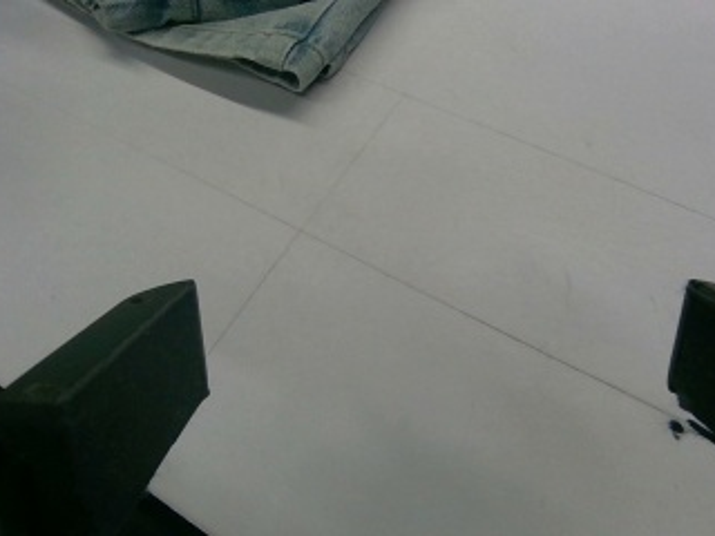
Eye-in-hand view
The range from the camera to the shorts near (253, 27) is 24 centimetres.
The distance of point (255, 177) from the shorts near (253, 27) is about 7 centimetres.
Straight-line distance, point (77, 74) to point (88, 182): 7 centimetres.
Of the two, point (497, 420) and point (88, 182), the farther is point (88, 182).
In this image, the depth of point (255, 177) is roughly 22 centimetres.
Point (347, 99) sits 24 centimetres from the camera.
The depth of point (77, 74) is 26 centimetres.
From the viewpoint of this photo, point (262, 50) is 22 centimetres away.
